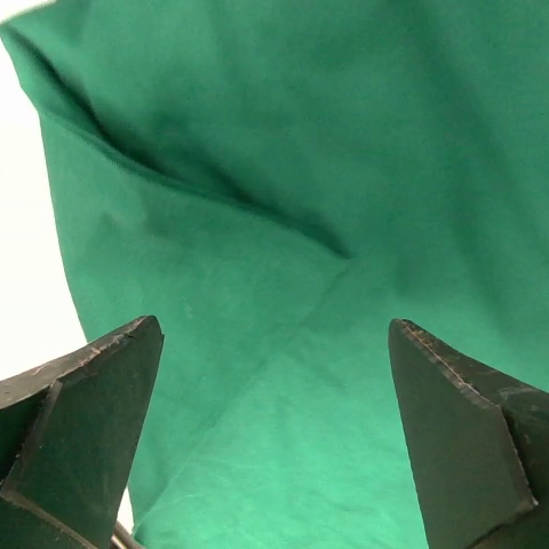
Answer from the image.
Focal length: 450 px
the green cloth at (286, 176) horizontal offset from tool tip: Right by 4mm.
depth to the green cloth: 163mm.
